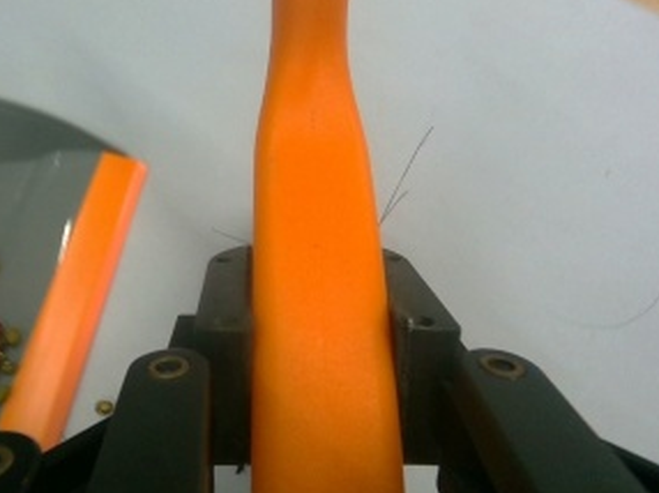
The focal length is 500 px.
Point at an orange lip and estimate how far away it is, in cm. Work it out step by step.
Pixel: (74, 296)
Endpoints: (49, 289), (102, 309)
Apparent size = √((102 − 49)² + (309 − 289)²) = 57 px
Real size ≈ 1.8 cm
Depth = focal length × real size ÷ apparent size = 500 × 1.8 ÷ 57 = 15.8 cm
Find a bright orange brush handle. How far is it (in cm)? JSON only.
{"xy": [321, 319], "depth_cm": 8.4}
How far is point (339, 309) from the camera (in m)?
0.085
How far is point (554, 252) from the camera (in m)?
0.170
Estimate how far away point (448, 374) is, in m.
0.077
